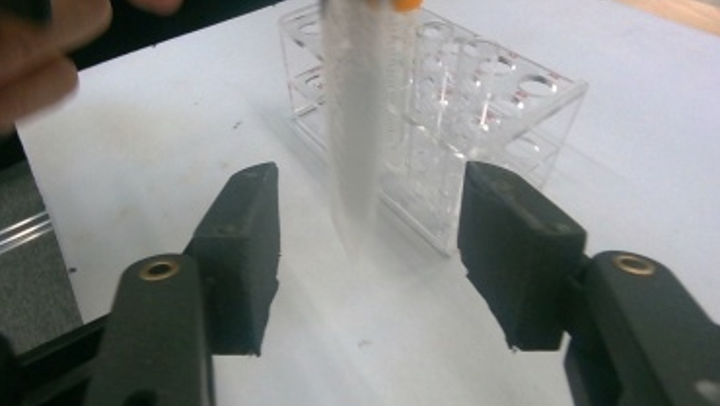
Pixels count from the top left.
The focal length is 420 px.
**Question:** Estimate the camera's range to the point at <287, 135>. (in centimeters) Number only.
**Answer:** 29.3

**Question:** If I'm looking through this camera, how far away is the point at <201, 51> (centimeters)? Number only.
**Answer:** 36.7

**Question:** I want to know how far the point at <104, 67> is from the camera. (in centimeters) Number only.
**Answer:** 35.5

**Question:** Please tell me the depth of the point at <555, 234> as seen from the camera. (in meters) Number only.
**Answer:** 0.076

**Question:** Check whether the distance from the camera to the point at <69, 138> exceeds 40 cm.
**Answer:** No.

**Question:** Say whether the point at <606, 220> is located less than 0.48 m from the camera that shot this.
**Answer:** Yes.

